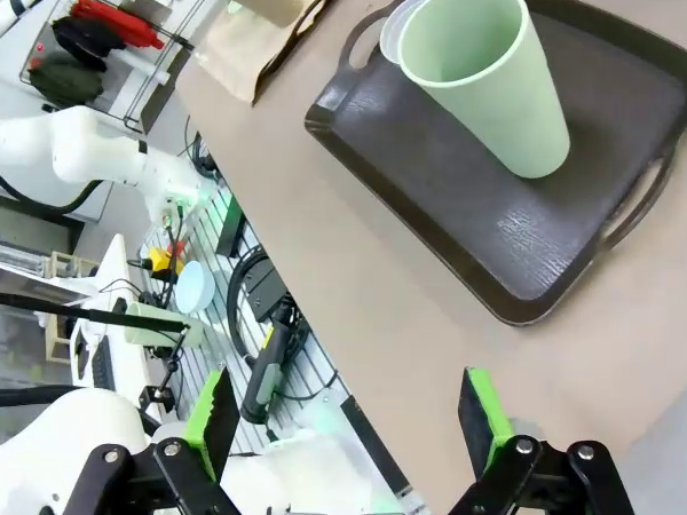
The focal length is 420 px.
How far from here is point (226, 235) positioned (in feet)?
2.81

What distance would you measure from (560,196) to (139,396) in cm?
93.7

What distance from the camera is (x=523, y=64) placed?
0.20 m

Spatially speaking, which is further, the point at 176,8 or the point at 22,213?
the point at 22,213

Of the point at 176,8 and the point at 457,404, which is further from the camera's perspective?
the point at 176,8

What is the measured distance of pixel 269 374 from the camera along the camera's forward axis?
25.02 inches

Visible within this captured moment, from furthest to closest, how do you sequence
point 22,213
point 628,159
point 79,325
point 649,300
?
point 22,213, point 79,325, point 628,159, point 649,300

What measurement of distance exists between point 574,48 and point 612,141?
11.0 centimetres

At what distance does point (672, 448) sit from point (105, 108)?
4483 mm

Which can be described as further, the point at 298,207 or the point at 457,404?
the point at 298,207

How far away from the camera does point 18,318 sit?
9.110 ft

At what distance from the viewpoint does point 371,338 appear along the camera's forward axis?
40.4 cm

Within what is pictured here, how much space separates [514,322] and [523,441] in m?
0.21

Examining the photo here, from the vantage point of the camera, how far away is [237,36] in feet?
2.52

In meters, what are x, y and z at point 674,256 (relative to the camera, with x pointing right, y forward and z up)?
(0.247, 0.240, 0.001)

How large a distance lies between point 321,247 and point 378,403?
0.623 ft

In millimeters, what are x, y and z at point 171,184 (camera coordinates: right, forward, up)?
(-418, 938, 177)

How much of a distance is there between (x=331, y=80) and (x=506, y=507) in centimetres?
51.9

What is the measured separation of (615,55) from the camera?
0.957ft

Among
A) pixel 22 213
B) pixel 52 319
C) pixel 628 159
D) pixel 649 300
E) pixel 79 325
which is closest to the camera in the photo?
pixel 649 300

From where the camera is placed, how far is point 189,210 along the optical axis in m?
0.98

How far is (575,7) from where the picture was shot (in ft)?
1.00

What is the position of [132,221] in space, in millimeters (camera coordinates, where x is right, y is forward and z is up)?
(-1826, 3267, 314)
